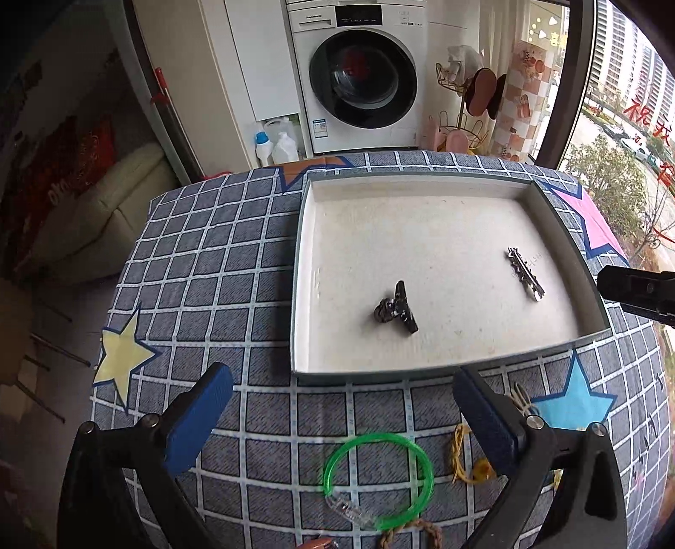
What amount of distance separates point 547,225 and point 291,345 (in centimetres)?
31.4

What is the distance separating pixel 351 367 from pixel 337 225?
0.491ft

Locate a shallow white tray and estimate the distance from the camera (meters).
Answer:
(301,275), 0.219 meters

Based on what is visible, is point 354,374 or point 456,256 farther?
point 456,256

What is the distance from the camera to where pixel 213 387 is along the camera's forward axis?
0.085 m

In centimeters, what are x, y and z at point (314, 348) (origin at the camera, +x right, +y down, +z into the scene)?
(-1.8, 5.9, 20.4)

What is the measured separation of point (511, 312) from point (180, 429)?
24.8 centimetres

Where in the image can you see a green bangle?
(379,480)

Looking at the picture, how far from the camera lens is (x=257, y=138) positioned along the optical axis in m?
1.120

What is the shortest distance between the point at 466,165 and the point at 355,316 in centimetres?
28.3

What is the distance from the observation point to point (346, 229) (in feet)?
0.892

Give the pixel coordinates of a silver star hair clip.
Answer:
(524, 274)

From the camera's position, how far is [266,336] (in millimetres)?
216

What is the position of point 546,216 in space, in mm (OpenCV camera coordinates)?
(253, -75, 241)

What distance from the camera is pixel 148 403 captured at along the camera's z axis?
0.184m

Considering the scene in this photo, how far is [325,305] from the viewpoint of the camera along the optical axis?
0.225 meters

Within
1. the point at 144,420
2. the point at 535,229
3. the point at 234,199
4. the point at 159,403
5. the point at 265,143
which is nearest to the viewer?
the point at 144,420

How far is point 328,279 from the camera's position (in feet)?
0.785

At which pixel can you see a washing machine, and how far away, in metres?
(360, 79), 0.907 metres

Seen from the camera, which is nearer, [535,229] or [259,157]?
[535,229]

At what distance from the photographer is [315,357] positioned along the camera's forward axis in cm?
19.9
